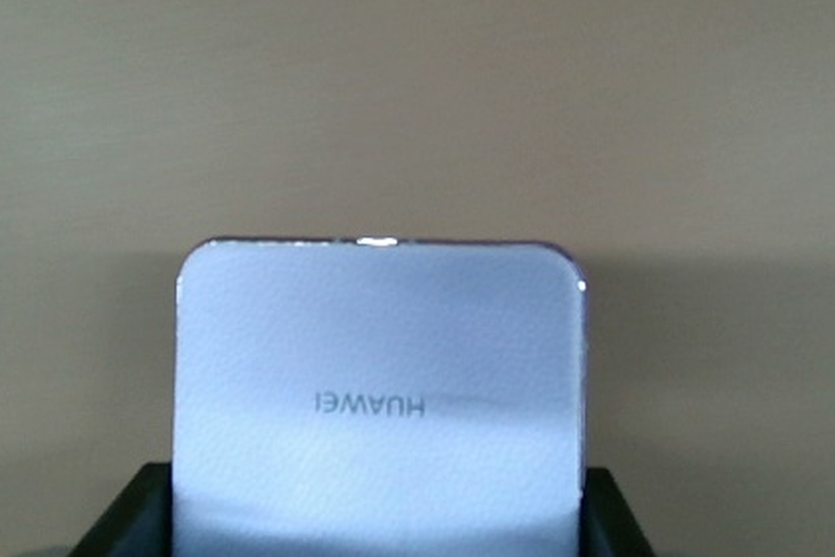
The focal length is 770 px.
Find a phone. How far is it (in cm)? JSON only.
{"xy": [379, 468], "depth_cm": 13.6}
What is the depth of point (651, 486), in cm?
19.0
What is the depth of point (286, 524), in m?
0.136
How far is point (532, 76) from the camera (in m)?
0.189
